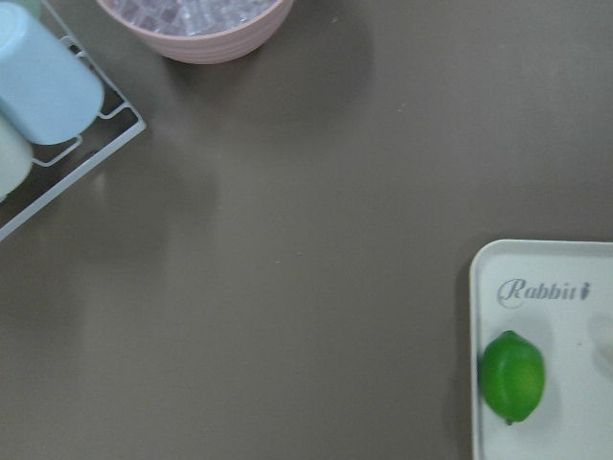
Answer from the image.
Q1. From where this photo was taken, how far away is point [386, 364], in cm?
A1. 40.4cm

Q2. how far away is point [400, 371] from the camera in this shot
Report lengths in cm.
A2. 40.3cm

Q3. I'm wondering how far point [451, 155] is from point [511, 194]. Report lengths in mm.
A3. 69mm

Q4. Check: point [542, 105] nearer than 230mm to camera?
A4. no

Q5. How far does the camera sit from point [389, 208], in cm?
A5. 43.5cm

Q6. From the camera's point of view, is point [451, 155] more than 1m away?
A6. no

